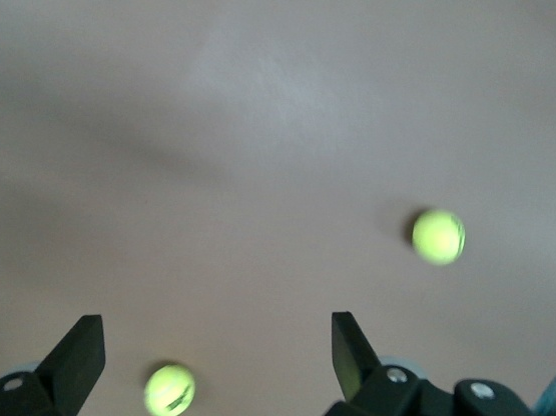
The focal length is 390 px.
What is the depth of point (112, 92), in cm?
49.8
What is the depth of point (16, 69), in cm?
48.4
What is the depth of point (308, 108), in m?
0.52
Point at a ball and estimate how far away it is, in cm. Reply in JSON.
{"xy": [168, 395], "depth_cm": 54.3}
